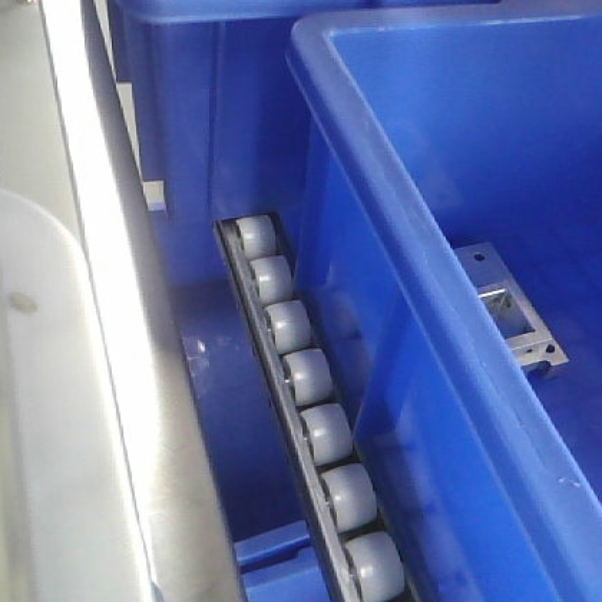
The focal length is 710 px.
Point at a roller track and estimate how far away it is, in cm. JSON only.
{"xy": [318, 426], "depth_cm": 39.2}
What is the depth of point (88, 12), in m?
0.562
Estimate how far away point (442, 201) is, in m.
0.426
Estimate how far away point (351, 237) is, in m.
0.330
